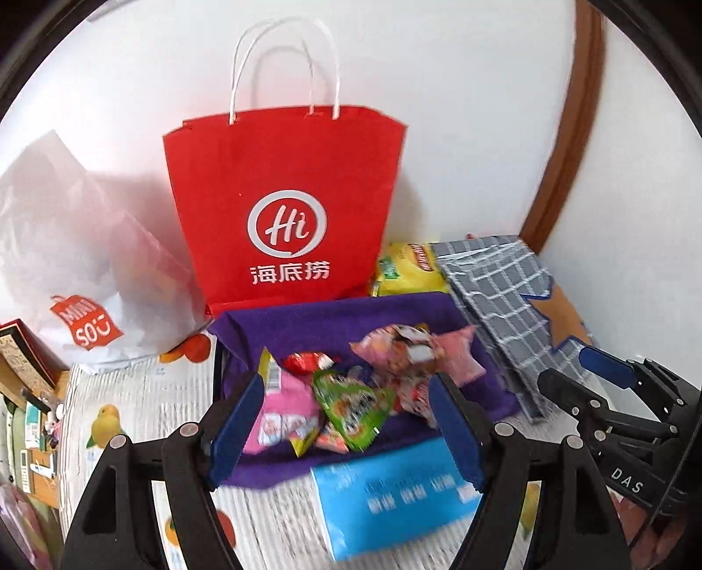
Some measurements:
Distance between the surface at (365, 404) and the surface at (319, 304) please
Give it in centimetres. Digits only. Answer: 16.7
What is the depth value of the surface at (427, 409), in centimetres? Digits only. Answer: 27.1
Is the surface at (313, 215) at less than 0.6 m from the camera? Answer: Yes.
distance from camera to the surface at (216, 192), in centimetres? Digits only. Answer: 21.9
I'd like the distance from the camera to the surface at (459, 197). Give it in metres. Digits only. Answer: 0.443
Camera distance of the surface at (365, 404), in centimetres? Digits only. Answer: 22.7
